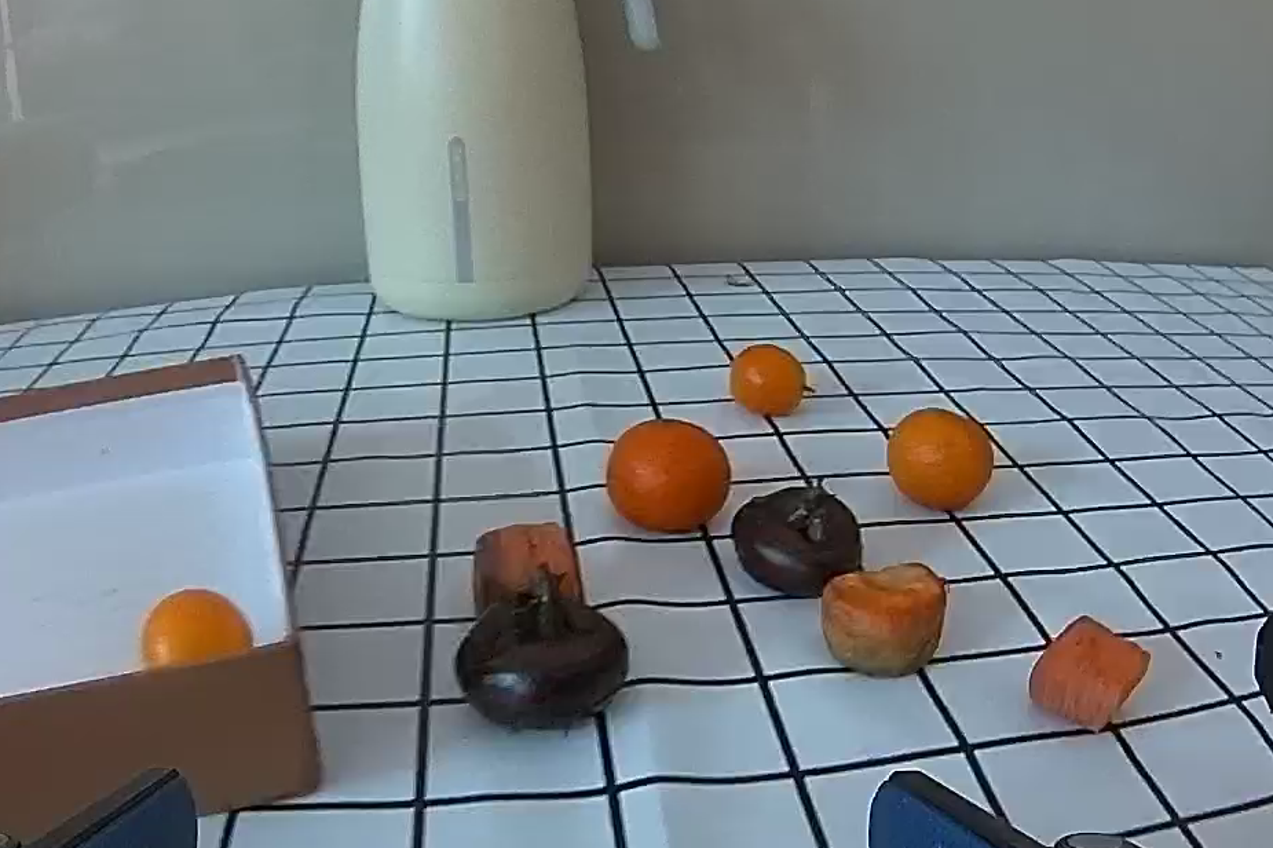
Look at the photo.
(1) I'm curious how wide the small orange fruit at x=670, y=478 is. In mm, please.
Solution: My estimate is 42 millimeters.
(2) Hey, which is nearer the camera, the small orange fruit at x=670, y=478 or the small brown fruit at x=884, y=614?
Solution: Going with the small brown fruit.
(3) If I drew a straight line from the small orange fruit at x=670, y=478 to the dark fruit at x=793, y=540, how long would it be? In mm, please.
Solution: roughly 49 millimeters
